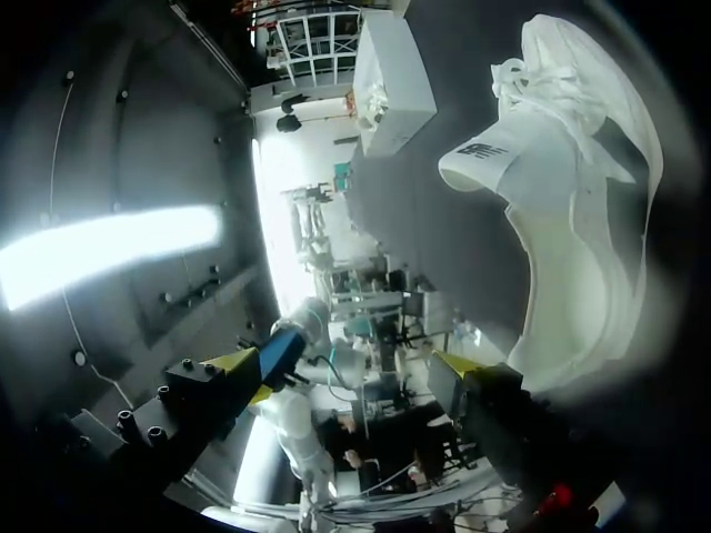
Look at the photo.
Depth reading at point (404, 298)? Roughly is fine.
Roughly 213 cm
If I'm looking through this camera, how far away is point (356, 311)? Roughly is fine.
Roughly 233 cm
Find the distance between point (162, 191) and the camera. Roughly is fine.
Roughly 213 cm
